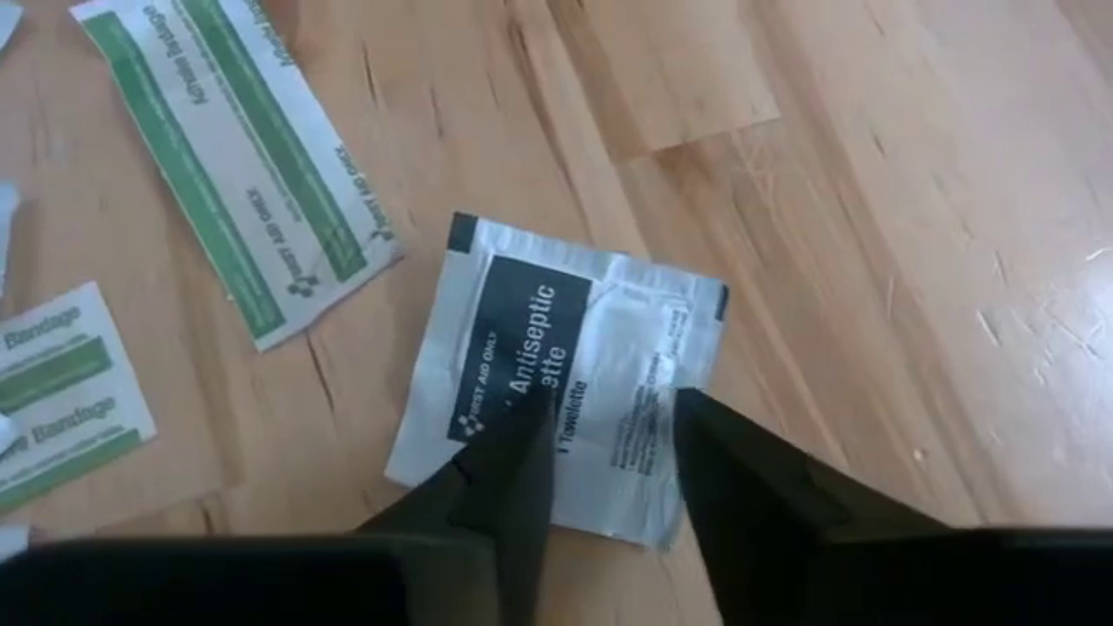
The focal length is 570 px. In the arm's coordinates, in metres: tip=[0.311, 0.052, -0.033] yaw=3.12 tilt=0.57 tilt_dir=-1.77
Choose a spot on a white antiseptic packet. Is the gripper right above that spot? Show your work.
White antiseptic packet: pixel (574, 348)
Spot straight below the gripper: (621, 409)
Gap right in the picture ≈ -0.012 m
Gap up in the picture ≈ 0.008 m
Picture right, in the arm's axes = (cos(yaw), sin(yaw)) = (cos(3.12), sin(3.12)) = (-1.000, 0.022)
Picture up, in the arm's axes = (-sin(yaw), cos(yaw)) = (-0.022, -1.000)
Move = gap right * picture right + gap up * picture up = -0.012 * (-1.000, 0.022) + 0.008 * (-0.022, -1.000) = (0.012, -0.008) m
Goal = tip + move = (0.311, 0.052) + (0.012, -0.008) = (0.323, 0.044) m
Distance to move = sqrt(0.012^2 + (-0.008)^2) = 0.014 m
Lined up (within 0.02 m)? 0.014 < 0.02, so yes
